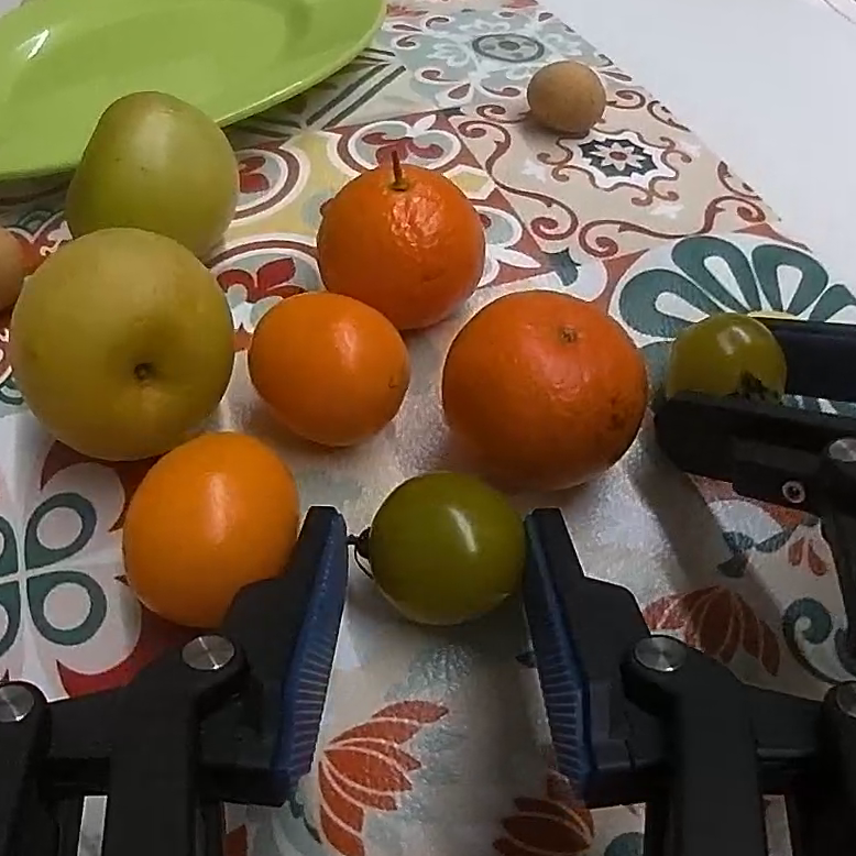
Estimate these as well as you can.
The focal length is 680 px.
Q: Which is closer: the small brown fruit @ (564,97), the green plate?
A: The small brown fruit is closer to the camera.
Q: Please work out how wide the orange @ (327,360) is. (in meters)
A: About 0.034 m, judging by the image.
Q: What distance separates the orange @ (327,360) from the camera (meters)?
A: I'd say 0.132 m.
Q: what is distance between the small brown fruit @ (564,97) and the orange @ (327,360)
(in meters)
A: approx 0.141 m
